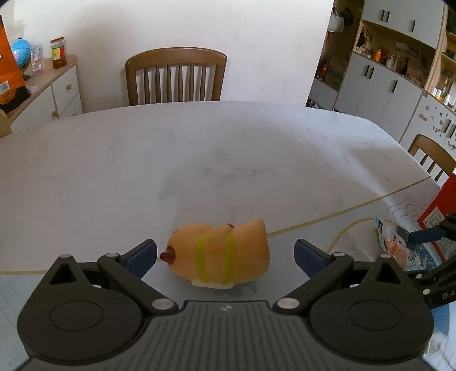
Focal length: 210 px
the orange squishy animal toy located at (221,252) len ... 6.3 cm
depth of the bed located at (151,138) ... Bed not found
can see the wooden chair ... Yes
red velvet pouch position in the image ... Not in this picture
